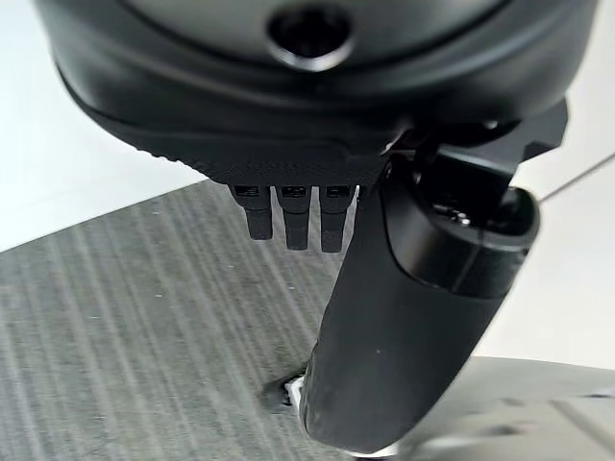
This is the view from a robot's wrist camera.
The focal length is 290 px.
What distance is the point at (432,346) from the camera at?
7.2 cm
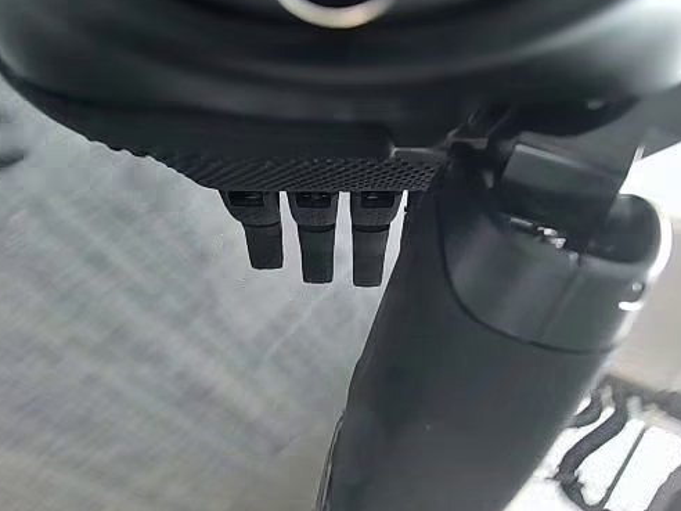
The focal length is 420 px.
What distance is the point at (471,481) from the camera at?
7.3 cm
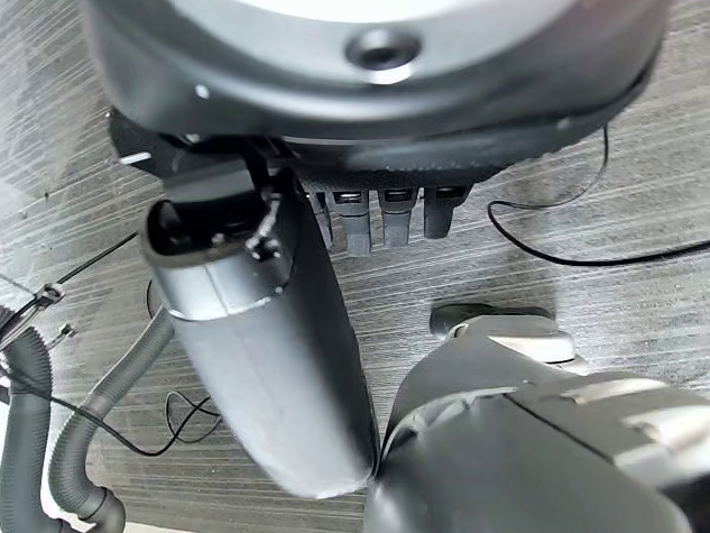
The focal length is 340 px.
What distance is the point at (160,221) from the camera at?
6.6 cm
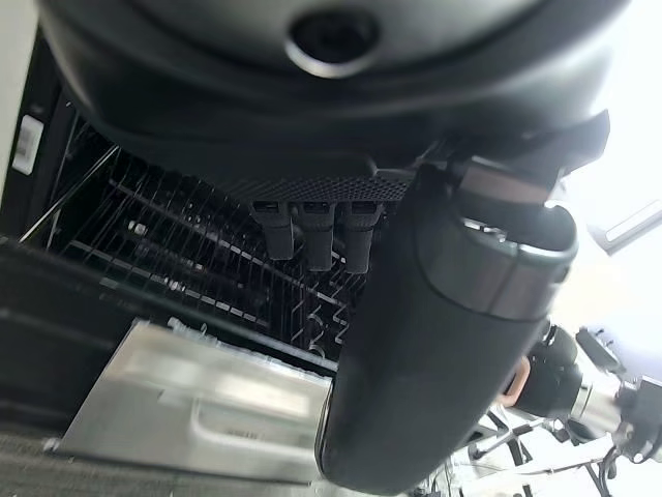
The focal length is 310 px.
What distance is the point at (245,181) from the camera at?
7.4 cm
